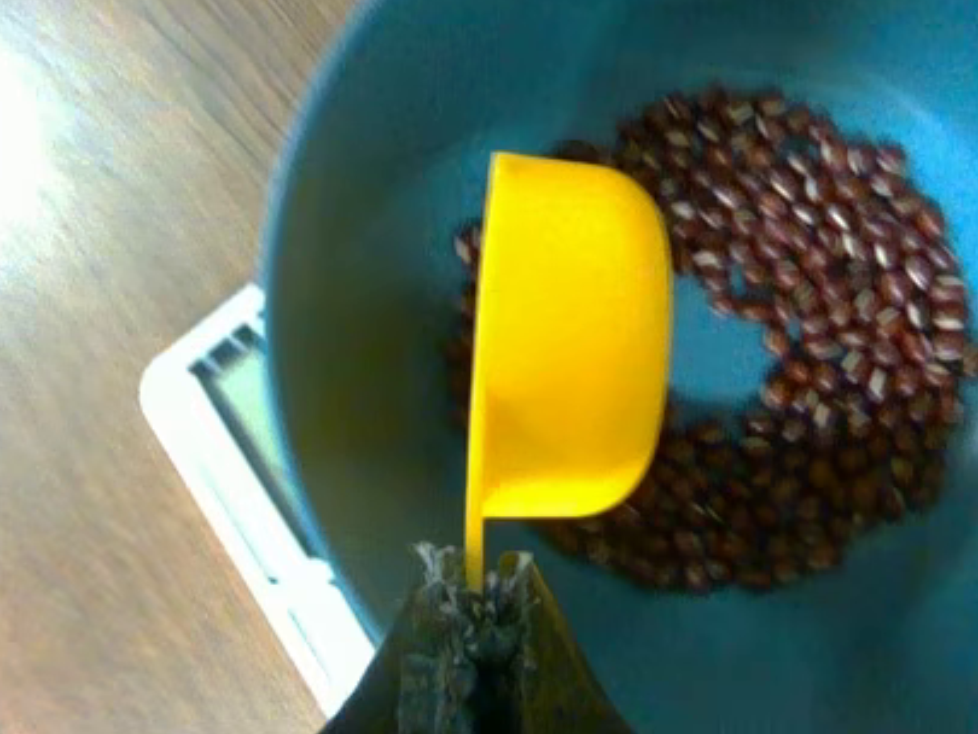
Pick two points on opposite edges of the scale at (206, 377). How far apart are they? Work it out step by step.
Actual size ≈ 10.6 cm
Edge pixels: (196, 329), (307, 684)
Size in pixels = sqrt((307 - 196)^2 + (684 - 329)^2) = 372 px
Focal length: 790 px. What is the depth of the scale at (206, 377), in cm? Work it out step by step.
Distance = focal length * actual size / size in pixels = 790 * 10.6 / 372 = 22.5 cm
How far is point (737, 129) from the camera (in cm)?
18.3
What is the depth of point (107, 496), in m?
0.248
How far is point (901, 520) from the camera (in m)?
0.170
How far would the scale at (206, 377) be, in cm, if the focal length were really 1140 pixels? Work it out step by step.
Distance = focal length * actual size / size in pixels = 1140 * 10.6 / 372 = 32.5 cm
